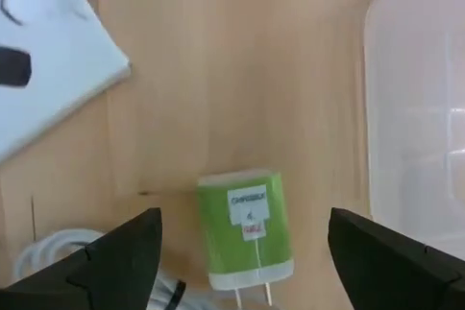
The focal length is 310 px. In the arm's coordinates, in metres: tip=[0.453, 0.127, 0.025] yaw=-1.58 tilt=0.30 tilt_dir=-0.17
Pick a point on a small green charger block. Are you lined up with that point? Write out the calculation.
Small green charger block: at (243, 230)
Where the gripper would land: (248, 218)
Gap right in the picture ≈ -0.002 m
Gap up in the picture ≈ -0.005 m
Picture right, in the arm's axes = (cos(yaw), sin(yaw)) = (cos(-1.58), sin(-1.58)) = (-0.009, -1.000)
Picture up, in the arm's axes = (-sin(yaw), cos(yaw)) = (1.000, -0.009)
Move = gap right × picture right + gap up × picture up = -0.002 × (-0.009, -1.000) + (-0.005) × (1.000, -0.009) = (-0.005, 0.002) m
Target = tip + move = (0.453, 0.127) + (-0.005, 0.002) = (0.448, 0.129) m
Length of the move = √((-0.005)² + 0.002²) = 0.005 m
Lined up (within 0.02 m)? 0.005 < 0.02, so yes
